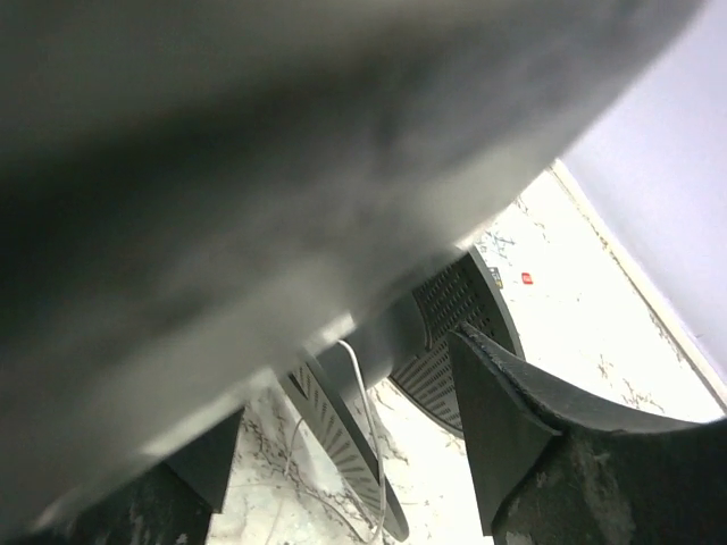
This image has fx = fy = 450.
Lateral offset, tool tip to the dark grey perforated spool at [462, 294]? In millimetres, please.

42 millimetres right, approximately.

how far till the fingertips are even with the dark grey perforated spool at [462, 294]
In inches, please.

Around 0.8 inches to go.

